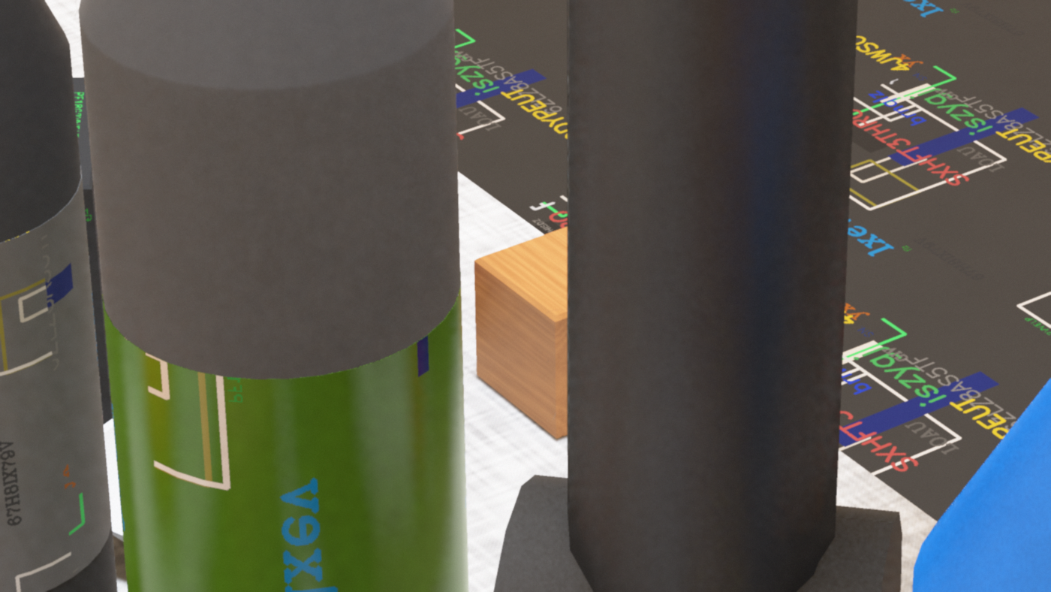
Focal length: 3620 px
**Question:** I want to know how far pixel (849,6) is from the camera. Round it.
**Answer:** Pixel (849,6) sits about 69cm away.

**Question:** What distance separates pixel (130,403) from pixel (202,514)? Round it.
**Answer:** Straight line: 3cm.

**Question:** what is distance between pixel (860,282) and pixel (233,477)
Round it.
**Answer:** 202cm or so.

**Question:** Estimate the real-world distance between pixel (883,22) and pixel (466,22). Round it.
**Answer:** Just about 37cm.

